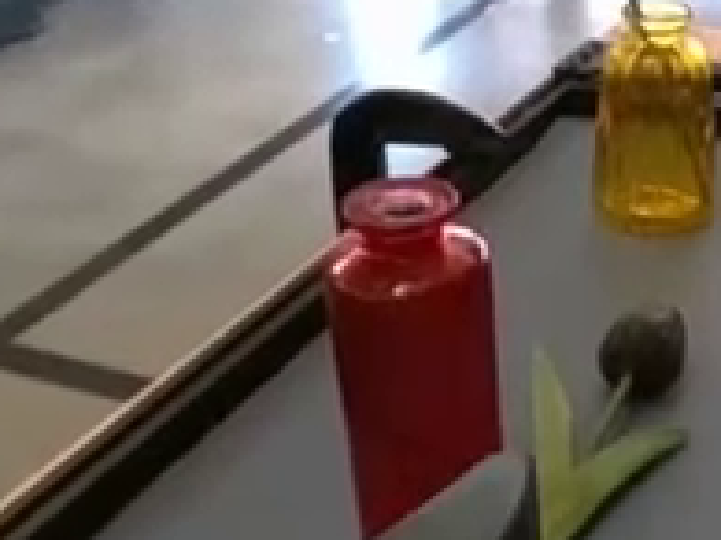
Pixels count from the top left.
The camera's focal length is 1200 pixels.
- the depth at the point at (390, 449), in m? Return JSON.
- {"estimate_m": 0.39}
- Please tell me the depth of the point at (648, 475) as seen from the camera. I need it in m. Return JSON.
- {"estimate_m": 0.44}
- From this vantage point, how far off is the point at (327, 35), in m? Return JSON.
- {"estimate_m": 3.53}
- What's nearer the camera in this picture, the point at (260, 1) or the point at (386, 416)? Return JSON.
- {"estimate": "point at (386, 416)"}
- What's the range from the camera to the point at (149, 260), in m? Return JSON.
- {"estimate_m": 2.46}
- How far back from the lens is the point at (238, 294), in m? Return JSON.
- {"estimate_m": 2.32}
